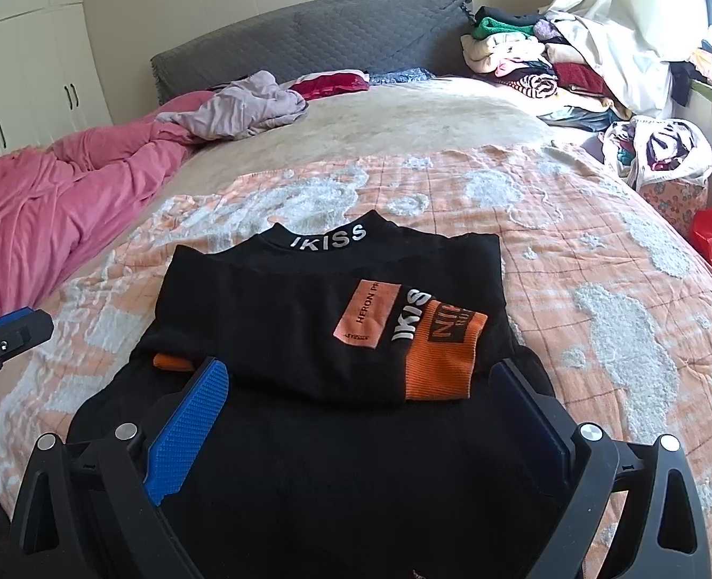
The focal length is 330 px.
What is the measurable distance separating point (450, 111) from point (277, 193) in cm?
65.0

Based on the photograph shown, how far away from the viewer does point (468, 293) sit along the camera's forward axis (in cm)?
28.4

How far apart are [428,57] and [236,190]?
163.7 centimetres

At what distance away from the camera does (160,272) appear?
0.424 metres

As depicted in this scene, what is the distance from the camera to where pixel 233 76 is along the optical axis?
167.3 cm

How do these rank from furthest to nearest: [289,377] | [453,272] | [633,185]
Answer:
[633,185] > [453,272] > [289,377]

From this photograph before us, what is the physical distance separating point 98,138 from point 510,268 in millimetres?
1230

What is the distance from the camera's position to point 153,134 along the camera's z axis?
0.866m

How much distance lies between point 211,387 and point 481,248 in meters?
0.290

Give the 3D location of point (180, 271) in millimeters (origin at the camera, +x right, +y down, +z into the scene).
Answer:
(-213, -19, 356)

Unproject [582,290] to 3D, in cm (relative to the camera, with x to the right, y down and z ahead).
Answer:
(22.8, 0.4, 27.4)

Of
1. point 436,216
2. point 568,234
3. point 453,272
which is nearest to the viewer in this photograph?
point 453,272

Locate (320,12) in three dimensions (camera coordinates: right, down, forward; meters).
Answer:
(-0.218, -1.660, 1.439)

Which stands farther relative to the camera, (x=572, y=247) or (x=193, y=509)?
(x=572, y=247)

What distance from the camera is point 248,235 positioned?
1.480ft

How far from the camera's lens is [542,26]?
1.044 meters

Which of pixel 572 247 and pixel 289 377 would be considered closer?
pixel 289 377

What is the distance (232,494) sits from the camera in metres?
0.177

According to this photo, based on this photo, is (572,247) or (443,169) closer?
(572,247)

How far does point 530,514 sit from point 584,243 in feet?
1.024

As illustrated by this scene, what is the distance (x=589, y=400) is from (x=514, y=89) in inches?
59.41

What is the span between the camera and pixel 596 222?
0.344 m

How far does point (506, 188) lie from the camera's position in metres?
0.446
